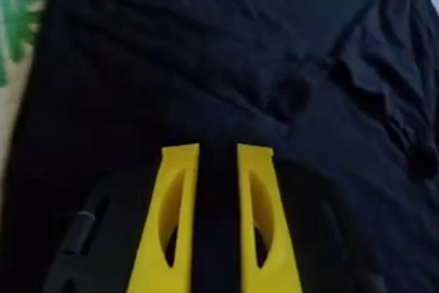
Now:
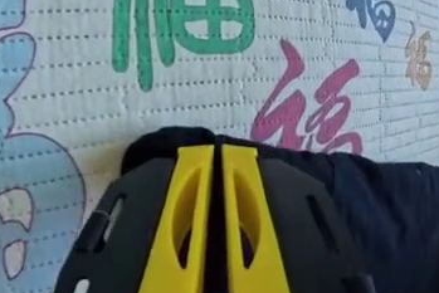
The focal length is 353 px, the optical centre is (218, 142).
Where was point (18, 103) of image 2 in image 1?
out of view
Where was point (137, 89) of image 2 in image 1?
out of view
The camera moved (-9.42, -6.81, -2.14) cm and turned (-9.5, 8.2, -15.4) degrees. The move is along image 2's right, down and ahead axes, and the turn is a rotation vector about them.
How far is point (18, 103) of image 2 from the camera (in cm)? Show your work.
Same point in image 1: out of view, so can't triangulate
Estimated depth ≈ 13.8 cm
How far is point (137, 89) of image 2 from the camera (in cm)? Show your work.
Same point in image 1: out of view, so can't triangulate
Estimated depth ≈ 16.8 cm
